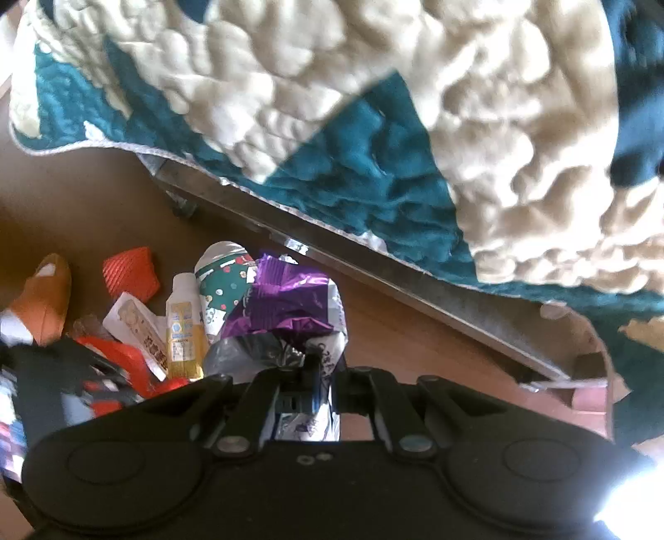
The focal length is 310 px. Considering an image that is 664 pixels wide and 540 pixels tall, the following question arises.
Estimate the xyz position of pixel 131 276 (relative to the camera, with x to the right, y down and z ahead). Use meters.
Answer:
(-0.286, -0.010, 0.383)

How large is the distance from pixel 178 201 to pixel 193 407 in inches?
15.54

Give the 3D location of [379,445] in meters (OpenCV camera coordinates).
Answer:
(0.011, 0.034, 0.057)

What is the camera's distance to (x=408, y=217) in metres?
0.126

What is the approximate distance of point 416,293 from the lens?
0.943 feet

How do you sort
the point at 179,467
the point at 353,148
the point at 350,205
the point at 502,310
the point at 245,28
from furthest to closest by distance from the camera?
the point at 502,310
the point at 350,205
the point at 353,148
the point at 245,28
the point at 179,467

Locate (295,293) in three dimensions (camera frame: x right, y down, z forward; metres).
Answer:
(-0.013, 0.004, 0.122)

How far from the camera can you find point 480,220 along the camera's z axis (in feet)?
0.336

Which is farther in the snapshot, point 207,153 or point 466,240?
point 207,153

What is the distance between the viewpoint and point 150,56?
0.296 ft

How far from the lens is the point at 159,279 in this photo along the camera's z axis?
391mm

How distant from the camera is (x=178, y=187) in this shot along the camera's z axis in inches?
13.45

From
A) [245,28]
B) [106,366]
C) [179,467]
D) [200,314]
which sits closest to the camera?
[179,467]

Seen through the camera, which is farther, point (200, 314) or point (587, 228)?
point (200, 314)

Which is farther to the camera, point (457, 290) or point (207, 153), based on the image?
point (457, 290)

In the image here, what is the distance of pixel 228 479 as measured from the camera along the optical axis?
45 millimetres

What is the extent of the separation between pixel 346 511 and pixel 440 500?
0.053ft

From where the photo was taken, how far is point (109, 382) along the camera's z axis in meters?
0.192

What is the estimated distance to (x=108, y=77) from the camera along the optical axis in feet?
0.415

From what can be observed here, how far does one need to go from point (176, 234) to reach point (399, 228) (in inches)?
14.83

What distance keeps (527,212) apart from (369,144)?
0.059 metres

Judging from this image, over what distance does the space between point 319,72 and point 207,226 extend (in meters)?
0.375

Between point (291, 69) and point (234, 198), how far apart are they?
0.865ft
